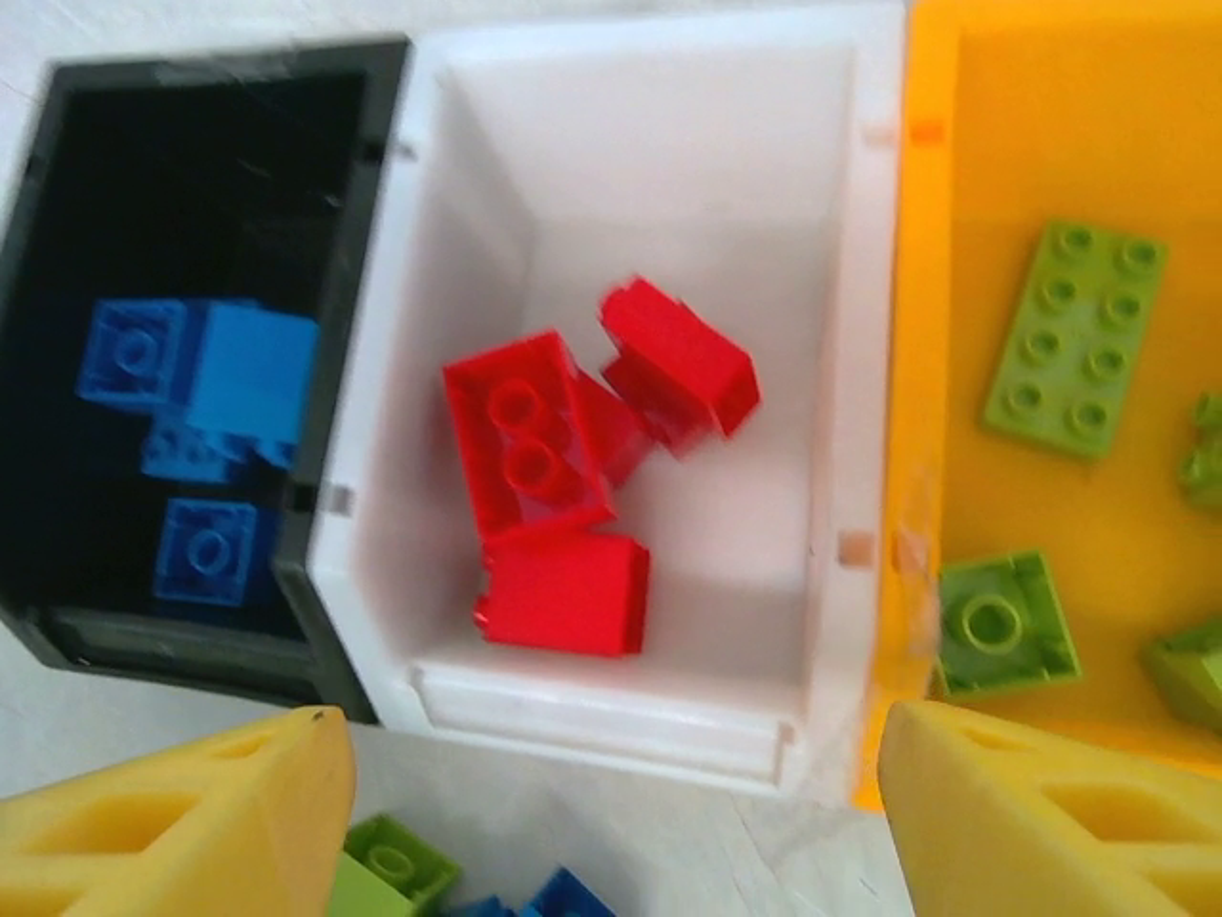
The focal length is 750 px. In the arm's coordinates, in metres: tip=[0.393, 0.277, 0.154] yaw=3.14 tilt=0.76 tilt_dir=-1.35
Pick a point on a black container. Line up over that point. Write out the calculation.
Black container: pixel (331, 321)
Where the gripper would land: (691, 711)
Error right in the picture: about -0.080 m
Error up in the picture: about 0.091 m
Picture right, in the arm's axes = (cos(yaw), sin(yaw)) = (cos(3.14), sin(3.14)) = (-1.000, 0.002)
Picture up, in the arm's axes = (-sin(yaw), cos(yaw)) = (-0.002, -1.000)
Move = error right * picture right + error up * picture up = -0.080 * (-1.000, 0.002) + 0.091 * (-0.002, -1.000) = (0.080, -0.091) m
New position = tip + move = (0.393, 0.277) + (0.080, -0.091) = (0.473, 0.186) m
Distance to move = sqrt(0.080^2 + (-0.091)^2) = 0.121 m
Lined up to begin with (within 0.02 m)? 0.121 >= 0.02, so no
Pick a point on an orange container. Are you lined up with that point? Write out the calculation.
Orange container: pixel (917, 287)
Where the gripper would land: (691, 711)
Error right in the picture: about 0.053 m
Error up in the picture: about 0.083 m
Picture right, in the arm's axes = (cos(yaw), sin(yaw)) = (cos(3.14), sin(3.14)) = (-1.000, 0.002)
Picture up, in the arm's axes = (-sin(yaw), cos(yaw)) = (-0.002, -1.000)
Move = error right * picture right + error up * picture up = 0.053 * (-1.000, 0.002) + 0.083 * (-0.002, -1.000) = (-0.053, -0.083) m
New position = tip + move = (0.393, 0.277) + (-0.053, -0.083) = (0.340, 0.194) m
Distance to move = sqrt((-0.053)^2 + (-0.083)^2) = 0.098 m
Lined up (within 0.02 m)? 0.098 >= 0.02, so no
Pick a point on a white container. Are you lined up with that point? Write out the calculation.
White container: pixel (650, 115)
Where the gripper would land: (691, 711)
Error right in the picture: about -0.003 m
Error up in the picture: about 0.152 m
Picture right, in the arm's axes = (cos(yaw), sin(yaw)) = (cos(3.14), sin(3.14)) = (-1.000, 0.002)
Picture up, in the arm's axes = (-sin(yaw), cos(yaw)) = (-0.002, -1.000)
Move = error right * picture right + error up * picture up = -0.003 * (-1.000, 0.002) + 0.152 * (-0.002, -1.000) = (0.003, -0.152) m
New position = tip + move = (0.393, 0.277) + (0.003, -0.152) = (0.396, 0.125) m
Distance to move = sqrt(0.003^2 + (-0.152)^2) = 0.152 m
Lined up (within 0.02 m)? 0.152 >= 0.02, so no
